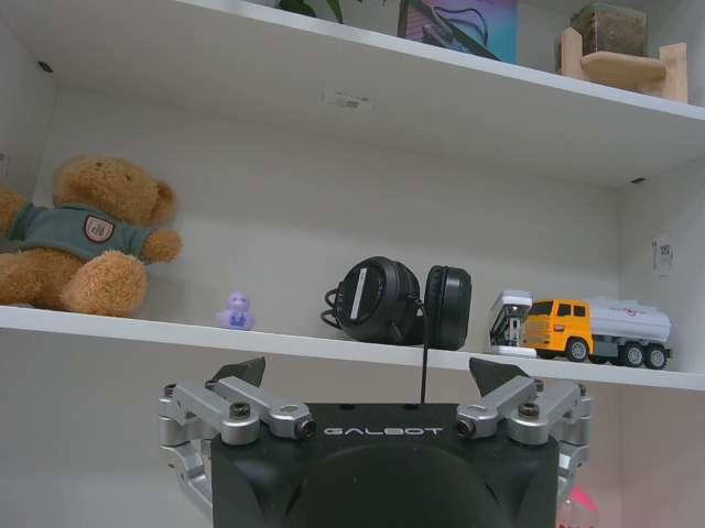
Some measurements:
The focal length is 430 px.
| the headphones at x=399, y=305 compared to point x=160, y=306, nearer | the headphones at x=399, y=305 |
